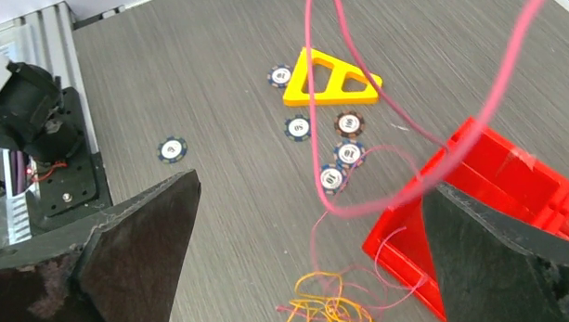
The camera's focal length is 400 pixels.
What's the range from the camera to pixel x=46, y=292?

~7.2 cm.

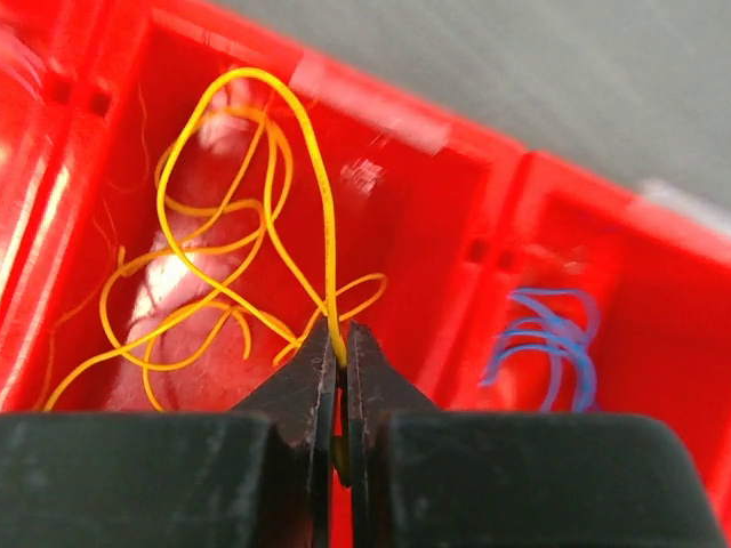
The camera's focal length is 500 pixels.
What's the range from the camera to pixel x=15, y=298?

~12.0 cm.

